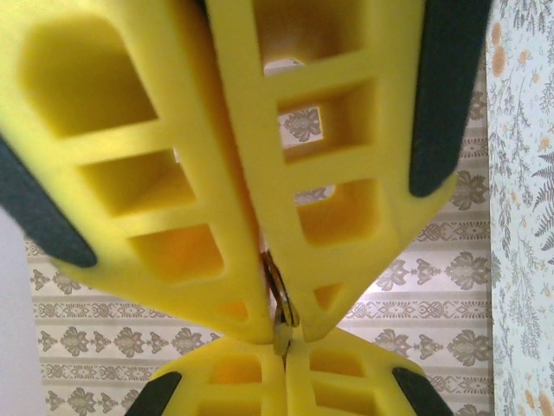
pixel (243, 335) z-depth (cm) ... 6.2
pixel (325, 324) z-depth (cm) ... 6.2
pixel (86, 386) z-depth (cm) ... 75.2
pixel (425, 352) z-depth (cm) ... 61.5
pixel (355, 154) z-depth (cm) ... 4.9
pixel (176, 341) z-depth (cm) ... 70.2
pixel (326, 214) distance from viewpoint (cm) ... 6.0
distance between pixel (355, 154) and pixel (425, 352) (cm) ... 67.9
